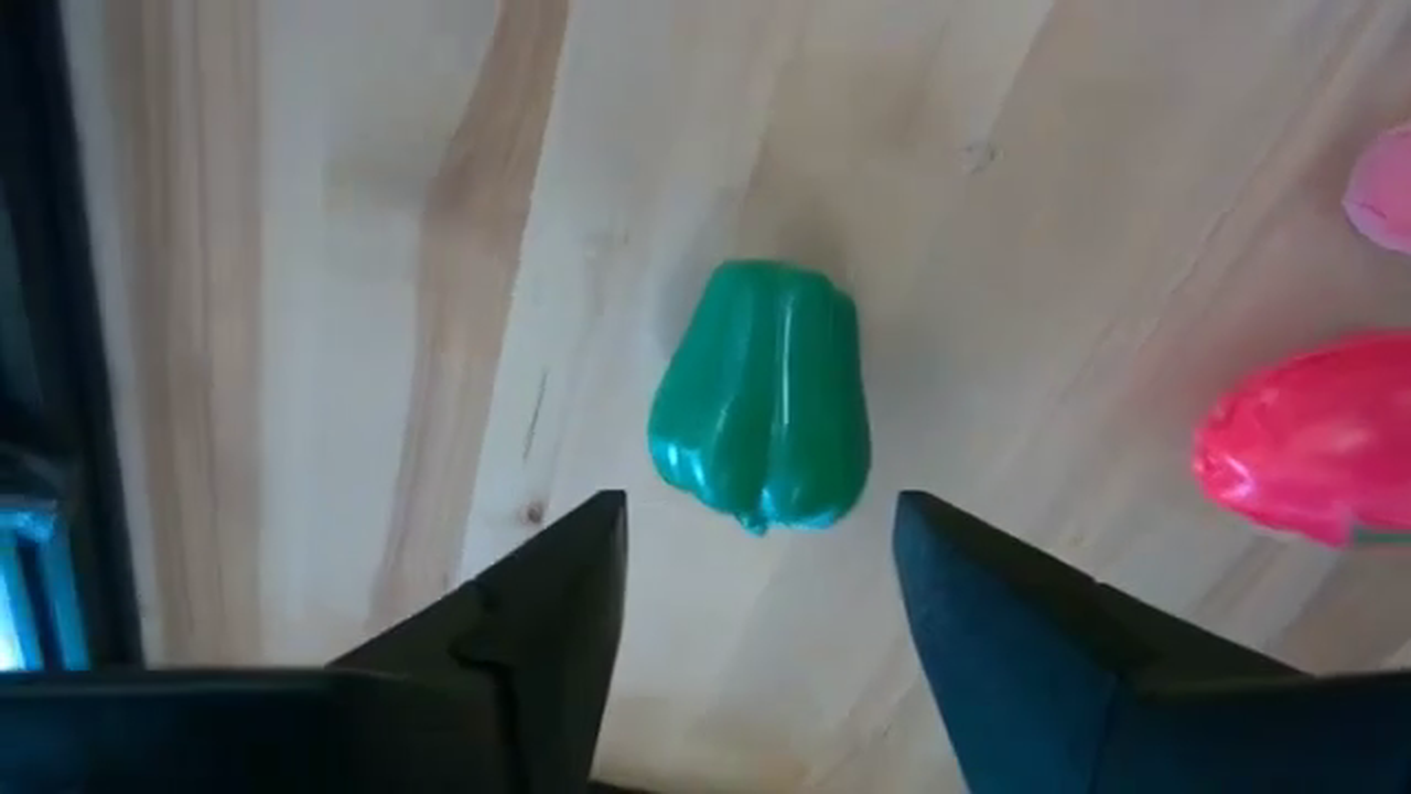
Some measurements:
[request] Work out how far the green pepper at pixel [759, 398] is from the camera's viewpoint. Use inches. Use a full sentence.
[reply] The depth of the green pepper at pixel [759, 398] is 5.4in.
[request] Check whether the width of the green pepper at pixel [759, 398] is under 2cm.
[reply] no
